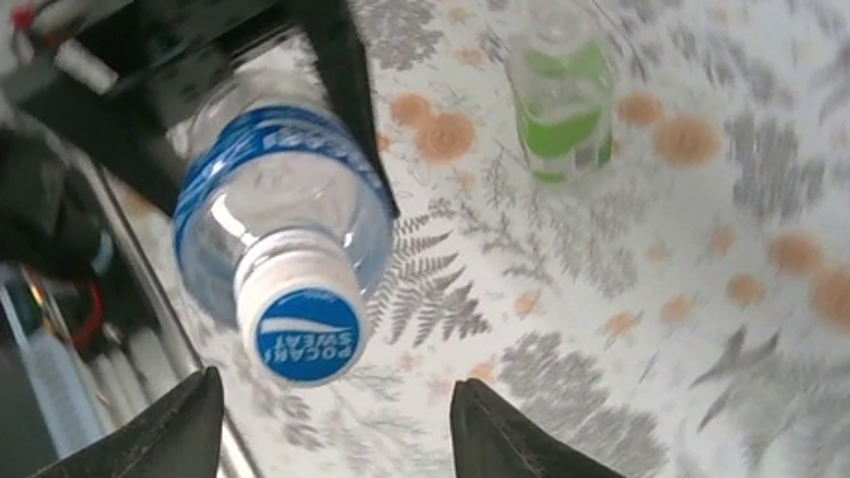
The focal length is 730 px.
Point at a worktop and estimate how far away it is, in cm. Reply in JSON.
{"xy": [786, 412], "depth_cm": 42.8}
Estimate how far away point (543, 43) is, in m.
0.403
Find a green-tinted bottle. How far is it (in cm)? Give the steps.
Pixel: (563, 93)
Edge pixels: (512, 88), (613, 76)
Apparent span = sqrt((613 - 512)**2 + (88 - 76)**2) = 102 px
Actual span ~ 5.8 cm
Depth = focal length * actual span / apparent span = 730 * 5.8 / 102 = 41.5 cm
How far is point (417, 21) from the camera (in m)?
0.623
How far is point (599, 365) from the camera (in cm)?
47.1
